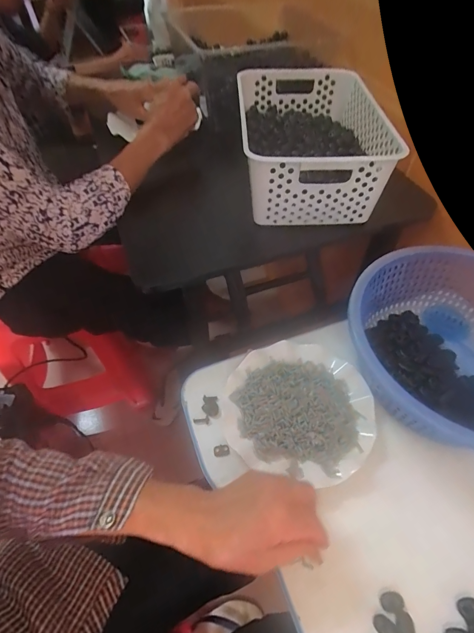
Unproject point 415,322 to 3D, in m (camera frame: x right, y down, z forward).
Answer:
(0.274, 0.009, 0.518)

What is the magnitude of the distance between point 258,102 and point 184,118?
0.148 m

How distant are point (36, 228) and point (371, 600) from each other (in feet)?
1.899

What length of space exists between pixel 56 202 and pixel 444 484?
60.5cm

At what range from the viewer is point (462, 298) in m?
0.509

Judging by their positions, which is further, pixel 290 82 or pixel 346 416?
pixel 290 82

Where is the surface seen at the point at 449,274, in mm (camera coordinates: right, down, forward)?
(309, -60, 493)

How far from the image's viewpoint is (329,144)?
53.6 cm

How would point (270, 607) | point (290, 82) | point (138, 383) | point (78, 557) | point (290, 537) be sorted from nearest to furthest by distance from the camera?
point (290, 537)
point (78, 557)
point (270, 607)
point (290, 82)
point (138, 383)

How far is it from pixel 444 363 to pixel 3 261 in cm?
74.8

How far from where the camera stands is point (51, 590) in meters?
0.365

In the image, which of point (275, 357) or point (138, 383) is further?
point (138, 383)

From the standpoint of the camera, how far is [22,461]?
1.043 feet

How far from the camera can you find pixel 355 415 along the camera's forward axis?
1.397 ft

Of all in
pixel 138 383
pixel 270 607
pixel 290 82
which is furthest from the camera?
pixel 138 383

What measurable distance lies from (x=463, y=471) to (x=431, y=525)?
0.081 metres

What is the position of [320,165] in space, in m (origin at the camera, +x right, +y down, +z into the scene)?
(0.103, -0.186, 0.418)

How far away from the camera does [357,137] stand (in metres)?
0.564

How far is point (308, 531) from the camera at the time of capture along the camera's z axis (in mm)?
295

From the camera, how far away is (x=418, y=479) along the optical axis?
1.309ft

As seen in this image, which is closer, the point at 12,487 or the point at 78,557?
the point at 12,487

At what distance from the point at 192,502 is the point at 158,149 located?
0.546m

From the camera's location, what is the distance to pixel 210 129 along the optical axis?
0.714m
